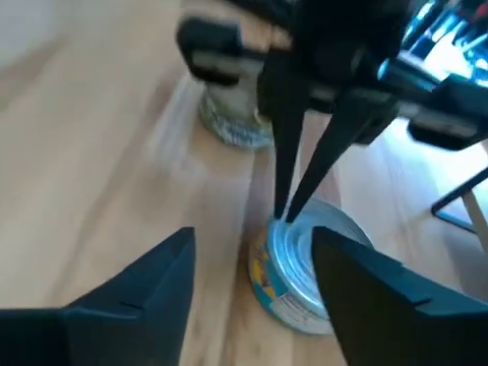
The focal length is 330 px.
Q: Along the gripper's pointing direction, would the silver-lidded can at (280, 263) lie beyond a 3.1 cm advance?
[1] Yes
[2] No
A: [1]
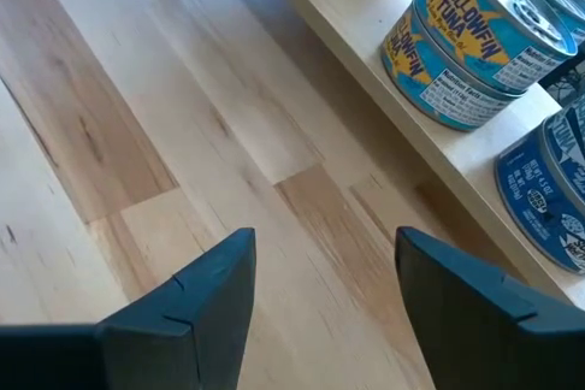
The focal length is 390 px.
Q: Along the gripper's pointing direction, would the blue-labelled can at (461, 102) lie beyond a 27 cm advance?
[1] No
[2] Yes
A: [1]
